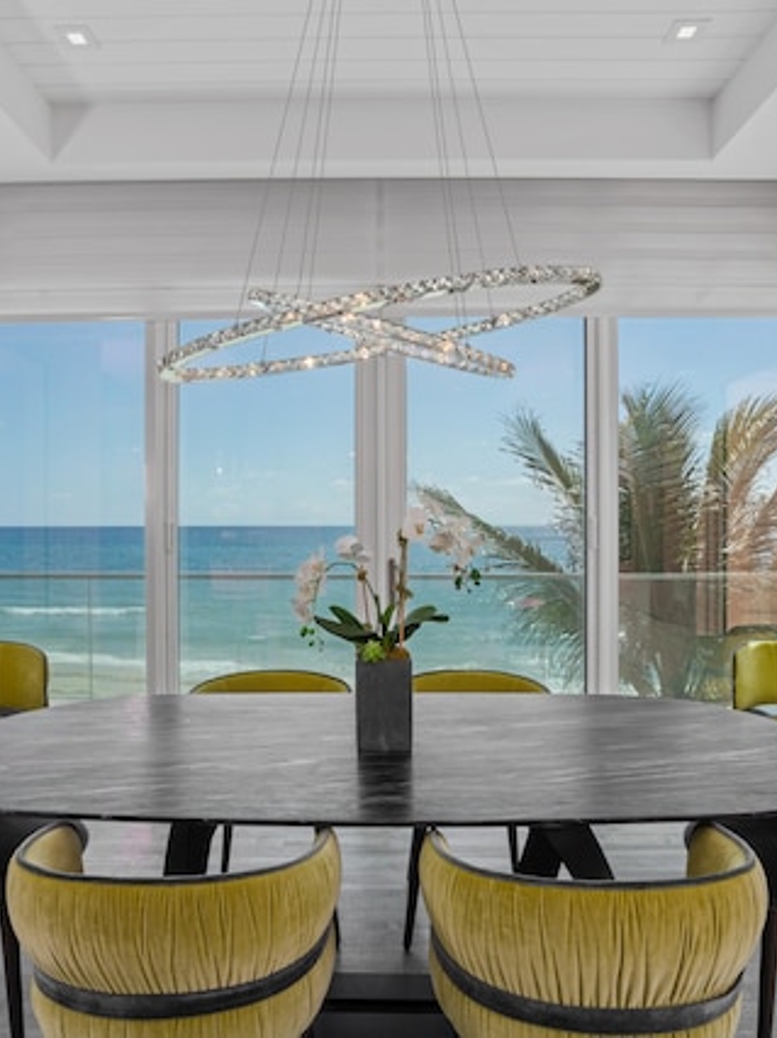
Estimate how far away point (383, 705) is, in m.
2.094
